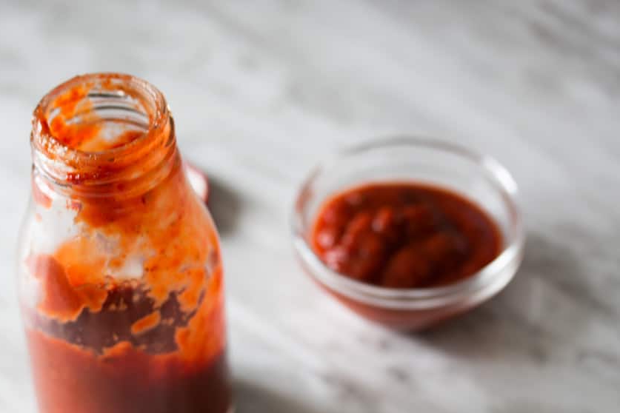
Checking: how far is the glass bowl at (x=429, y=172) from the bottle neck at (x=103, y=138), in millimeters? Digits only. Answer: 173
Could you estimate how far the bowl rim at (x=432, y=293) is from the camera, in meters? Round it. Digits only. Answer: 0.52
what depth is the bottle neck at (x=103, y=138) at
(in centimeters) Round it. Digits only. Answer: 47
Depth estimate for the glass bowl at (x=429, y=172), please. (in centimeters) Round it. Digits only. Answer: 60
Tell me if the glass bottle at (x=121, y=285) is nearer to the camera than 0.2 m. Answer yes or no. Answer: no
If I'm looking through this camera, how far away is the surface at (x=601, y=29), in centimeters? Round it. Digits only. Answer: 67
